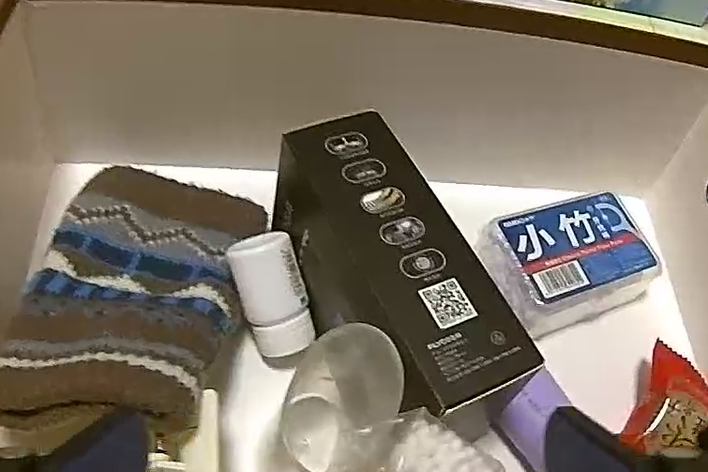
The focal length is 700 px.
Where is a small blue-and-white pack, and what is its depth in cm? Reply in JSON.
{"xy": [565, 262], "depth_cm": 31.7}
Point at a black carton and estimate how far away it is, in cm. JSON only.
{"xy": [384, 257], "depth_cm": 24.2}
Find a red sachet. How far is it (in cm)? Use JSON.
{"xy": [675, 405], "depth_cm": 28.1}
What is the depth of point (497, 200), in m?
0.371
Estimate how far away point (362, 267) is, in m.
0.238
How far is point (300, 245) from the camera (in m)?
0.281
